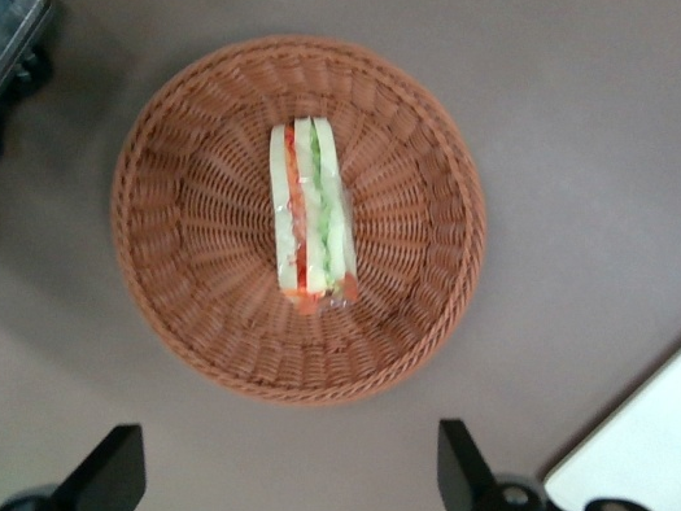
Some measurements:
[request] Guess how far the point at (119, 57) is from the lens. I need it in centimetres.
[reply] 42.6
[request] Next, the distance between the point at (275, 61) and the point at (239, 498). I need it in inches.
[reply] 16.8
